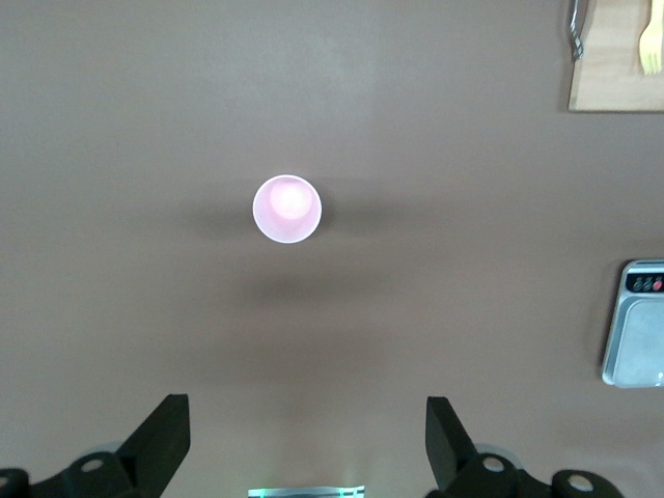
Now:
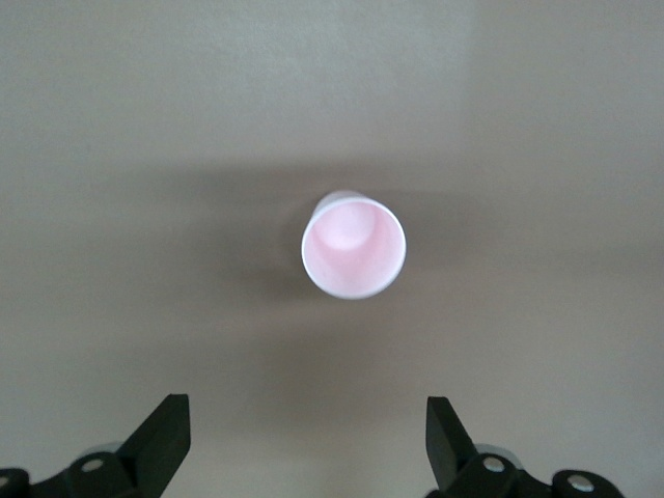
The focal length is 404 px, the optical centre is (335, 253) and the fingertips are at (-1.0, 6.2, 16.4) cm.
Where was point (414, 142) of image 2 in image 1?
[339, 143]
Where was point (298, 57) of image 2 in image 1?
[258, 86]
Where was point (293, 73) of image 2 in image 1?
[254, 96]
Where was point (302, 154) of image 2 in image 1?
[261, 151]
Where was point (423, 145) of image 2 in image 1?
[345, 145]
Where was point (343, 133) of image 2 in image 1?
[289, 137]
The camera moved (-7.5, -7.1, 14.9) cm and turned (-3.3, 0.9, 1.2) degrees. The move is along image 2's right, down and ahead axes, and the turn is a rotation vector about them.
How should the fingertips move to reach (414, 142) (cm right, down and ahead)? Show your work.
In image 1: (339, 143)
Lens distortion: small
With the camera's turn undone = (339, 143) rotated by (3.3, -0.9, -1.2) degrees = (330, 118)
Disparity in x = 330 - 414 = -84 px
Pixels from centre = 330 - 335 = -5 px
Depth = (focal length * move right - pixels from centre * move ahead) / disparity = (404 * (-7.5) - (-5) * 14.9) / (-84) = (-3030 - (-74.5)) / (-84) = -2955.5 / (-84) = 35.2 cm
Right of the camera = (x - centre x) * depth / focal length = (414 - 335) * 35.2 / 404 = 6.9 cm
Down from the camera = (y - centre y) * depth / focal length = (142 - 253) * 35.2 / 404 = -9.7 cm
From the fingertips = (right, down, depth) - fingertips = (6.9, -9.7, 35.2) - (-1.0, 6.2, 16.4) = (7.9, -15.9, 18.8) cm
Is that point where the fingertips would close? no
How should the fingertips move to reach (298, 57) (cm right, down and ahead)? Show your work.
In image 1: (258, 86)
Lens distortion: small
With the camera's turn undone = (258, 86) rotated by (3.3, -0.9, -1.2) degrees = (245, 59)
Disparity in x = 245 - 298 = -53 px
Pixels from centre = 245 - 335 = -90 px
Depth = (focal length * move right - pixels from centre * move ahead) / disparity = (404 * (-7.5) - (-90) * 14.9) / (-53) = (-3030 - (-1341)) / (-53) = -1689 / (-53) = 31.9 cm
Right of the camera = (x - centre x) * depth / focal length = (298 - 335) * 31.9 / 404 = -2.9 cm
Down from the camera = (y - centre y) * depth / focal length = (57 - 253) * 31.9 / 404 = -15.5 cm
From the fingertips = (right, down, depth) - fingertips = (-2.9, -15.5, 31.9) - (-1.0, 6.2, 16.4) = (-1.9, -21.7, 15.5) cm
Is that point where the fingertips would close? no
